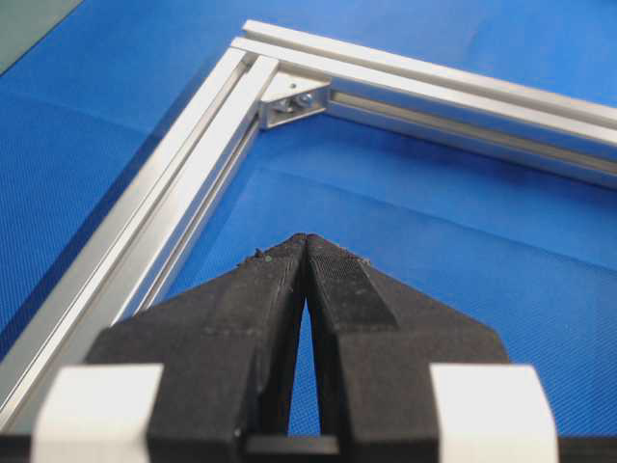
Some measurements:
<question>How far is point 96,34 from me, looking through this camera (mm)?</question>
<answer>Approximately 441 millimeters</answer>
<question>How far is point 466,110 from me, looking through this camera (mm)?</question>
<answer>Approximately 356 millimeters</answer>
<question>How far is point 565,426 from me, looking through this camera (mm)?</question>
<answer>Approximately 252 millimeters</answer>
<question>How far is point 175,125 from me, looking through this camera (mm)?</question>
<answer>Approximately 334 millimeters</answer>
<question>How far is point 109,285 from me, looking through this camera (mm)?</question>
<answer>Approximately 265 millimeters</answer>
<question>How far is point 99,77 from me, looking through this camera (mm)?</question>
<answer>Approximately 407 millimeters</answer>
<question>Point 554,225 — depth (mm)?</question>
<answer>Approximately 328 millimeters</answer>
